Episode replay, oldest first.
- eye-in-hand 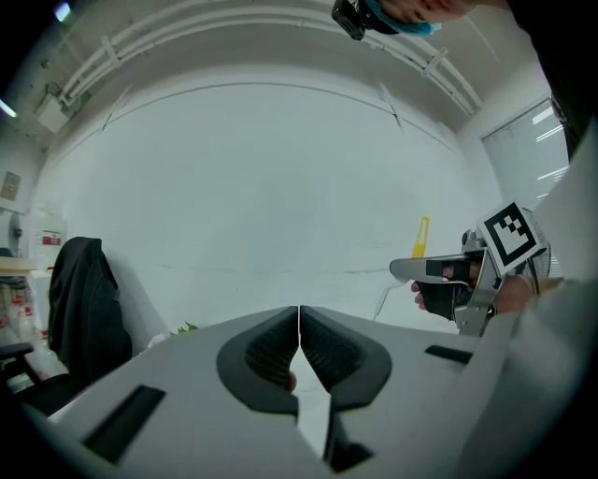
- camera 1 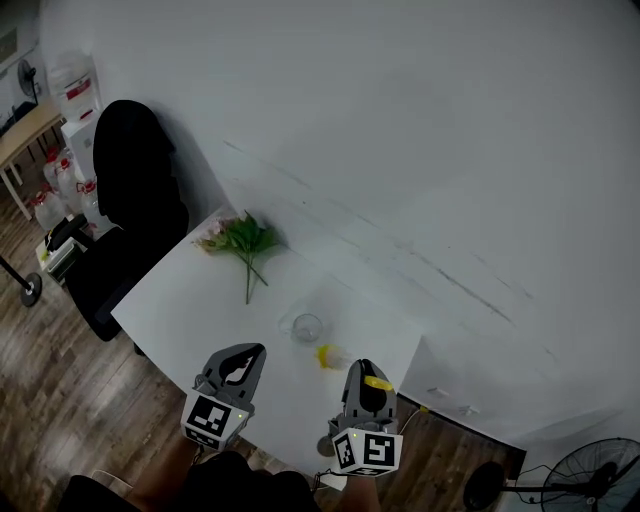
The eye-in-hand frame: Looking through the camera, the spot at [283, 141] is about 0.595 metres away.
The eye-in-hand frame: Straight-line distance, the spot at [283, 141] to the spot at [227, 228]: 0.477 metres.
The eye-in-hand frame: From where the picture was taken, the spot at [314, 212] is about 0.569 metres away.
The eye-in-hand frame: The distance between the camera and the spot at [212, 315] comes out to 0.463 metres.
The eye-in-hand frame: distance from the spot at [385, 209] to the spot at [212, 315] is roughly 0.906 metres
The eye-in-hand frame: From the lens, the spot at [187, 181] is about 0.506 metres away.
